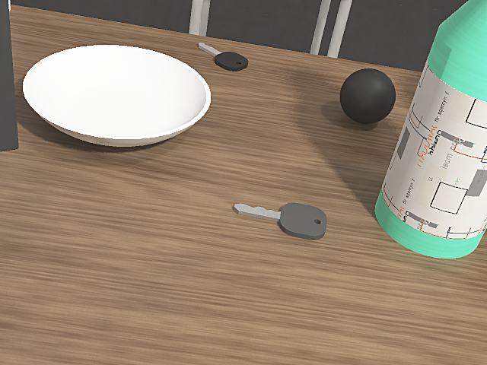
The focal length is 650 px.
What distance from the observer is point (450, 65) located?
0.313 meters

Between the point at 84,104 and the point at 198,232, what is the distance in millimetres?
137

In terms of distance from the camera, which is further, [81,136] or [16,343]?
[81,136]

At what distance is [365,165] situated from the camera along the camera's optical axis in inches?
16.99

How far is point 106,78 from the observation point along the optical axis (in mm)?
455

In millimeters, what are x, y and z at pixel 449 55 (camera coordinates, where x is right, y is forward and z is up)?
(99, 312, 61)

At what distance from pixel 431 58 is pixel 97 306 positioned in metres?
0.205

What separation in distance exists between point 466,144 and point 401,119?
16.8 centimetres

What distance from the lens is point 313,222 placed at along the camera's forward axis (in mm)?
371

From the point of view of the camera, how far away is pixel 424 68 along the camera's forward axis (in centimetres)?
33.7

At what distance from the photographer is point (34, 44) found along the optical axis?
1.622 feet

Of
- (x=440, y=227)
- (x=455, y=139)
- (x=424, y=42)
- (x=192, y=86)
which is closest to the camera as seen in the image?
(x=455, y=139)

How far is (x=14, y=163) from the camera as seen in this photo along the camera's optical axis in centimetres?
37.7

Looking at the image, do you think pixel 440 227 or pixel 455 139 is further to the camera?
pixel 440 227

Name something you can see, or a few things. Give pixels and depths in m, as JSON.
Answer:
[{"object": "key", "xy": [291, 219], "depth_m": 0.370}]

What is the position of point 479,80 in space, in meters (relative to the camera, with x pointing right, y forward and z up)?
(0.111, 0.304, 0.048)

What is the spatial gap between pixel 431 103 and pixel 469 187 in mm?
49

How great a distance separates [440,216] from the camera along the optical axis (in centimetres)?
35.0
